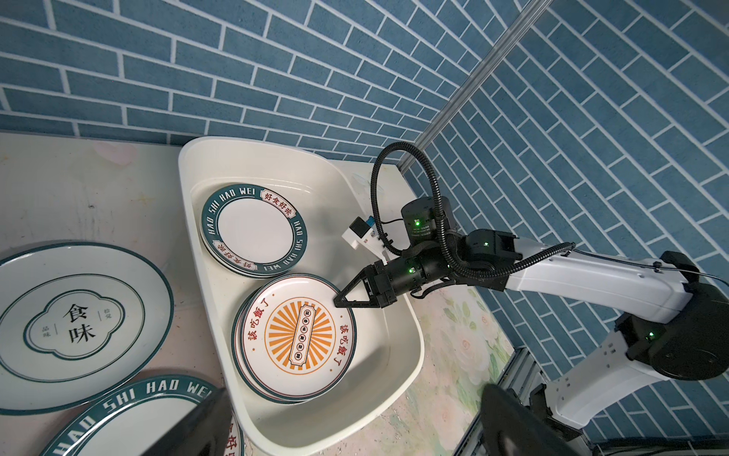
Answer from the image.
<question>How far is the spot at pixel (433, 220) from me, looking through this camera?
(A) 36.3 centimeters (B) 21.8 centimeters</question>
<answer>A</answer>
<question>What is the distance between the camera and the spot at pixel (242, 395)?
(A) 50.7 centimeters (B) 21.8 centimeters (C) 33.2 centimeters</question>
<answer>C</answer>
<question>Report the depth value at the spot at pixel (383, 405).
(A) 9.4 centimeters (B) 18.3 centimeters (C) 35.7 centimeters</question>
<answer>C</answer>
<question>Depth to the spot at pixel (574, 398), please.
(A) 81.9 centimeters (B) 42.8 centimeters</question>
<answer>B</answer>
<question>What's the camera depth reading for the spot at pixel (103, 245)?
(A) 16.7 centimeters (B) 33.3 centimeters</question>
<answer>B</answer>
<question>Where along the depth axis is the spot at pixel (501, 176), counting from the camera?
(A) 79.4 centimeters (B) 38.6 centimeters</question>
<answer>A</answer>
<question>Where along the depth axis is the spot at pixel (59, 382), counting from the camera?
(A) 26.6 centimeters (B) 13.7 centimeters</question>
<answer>A</answer>
